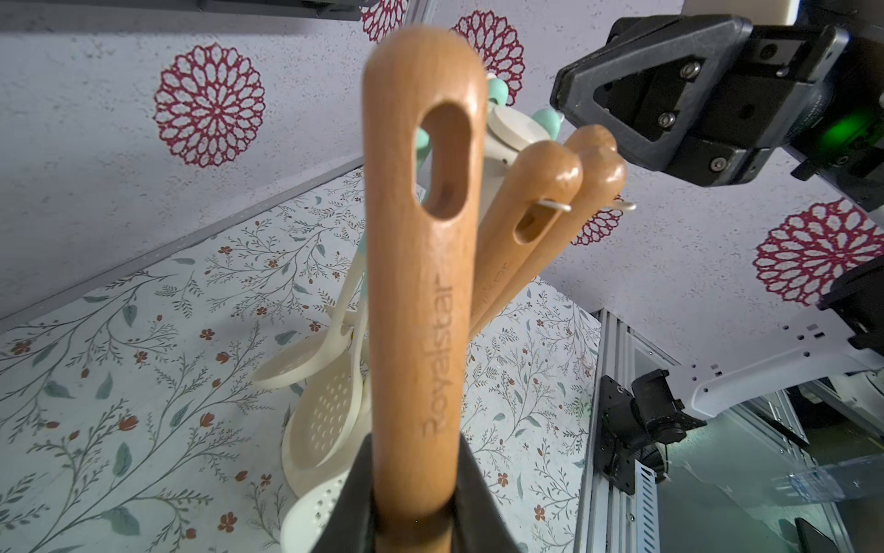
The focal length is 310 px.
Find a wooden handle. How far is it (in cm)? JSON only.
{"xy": [425, 85], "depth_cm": 4.2}
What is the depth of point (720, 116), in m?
0.152
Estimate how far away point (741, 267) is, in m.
0.620
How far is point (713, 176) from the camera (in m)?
0.157
